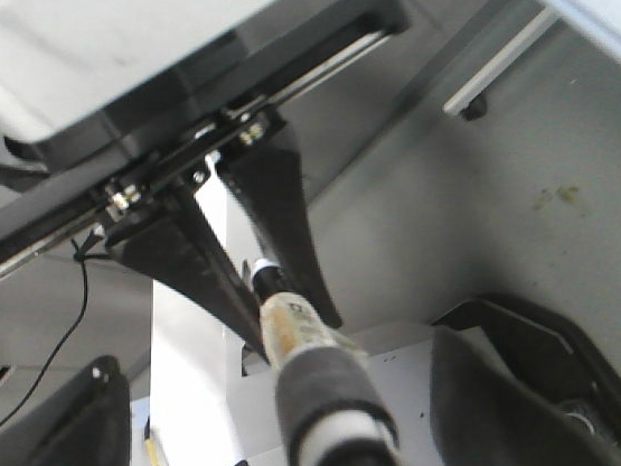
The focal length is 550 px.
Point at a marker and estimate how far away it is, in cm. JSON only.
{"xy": [331, 410], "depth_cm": 10.3}
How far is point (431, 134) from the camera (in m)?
1.13
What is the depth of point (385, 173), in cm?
119.1
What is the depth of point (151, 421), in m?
0.58
